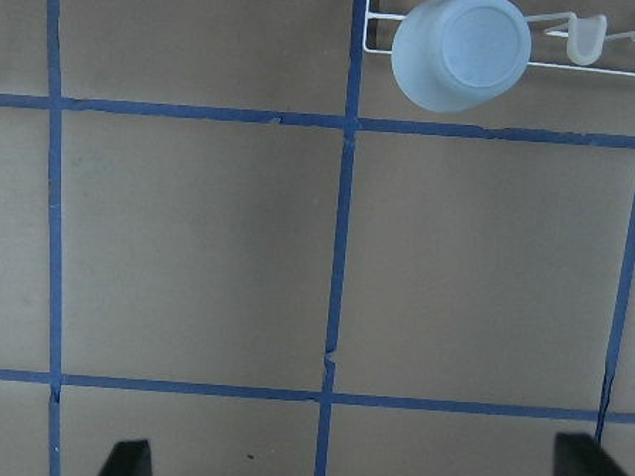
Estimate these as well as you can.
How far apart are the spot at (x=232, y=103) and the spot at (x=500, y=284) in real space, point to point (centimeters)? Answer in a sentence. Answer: The Euclidean distance from the spot at (x=232, y=103) to the spot at (x=500, y=284) measures 26.9 centimeters.
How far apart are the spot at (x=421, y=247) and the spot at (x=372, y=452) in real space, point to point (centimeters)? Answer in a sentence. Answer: The Euclidean distance from the spot at (x=421, y=247) to the spot at (x=372, y=452) measures 19.2 centimeters.
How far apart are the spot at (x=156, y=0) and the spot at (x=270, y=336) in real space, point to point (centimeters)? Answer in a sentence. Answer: The Euclidean distance from the spot at (x=156, y=0) to the spot at (x=270, y=336) measures 29.0 centimeters.
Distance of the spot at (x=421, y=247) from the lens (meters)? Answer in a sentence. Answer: The z-distance from the camera to the spot at (x=421, y=247) is 0.553 meters.
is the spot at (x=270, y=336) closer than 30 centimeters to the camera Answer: Nope.
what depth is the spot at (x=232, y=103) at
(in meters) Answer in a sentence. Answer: The camera is separated from the spot at (x=232, y=103) by 0.523 meters.
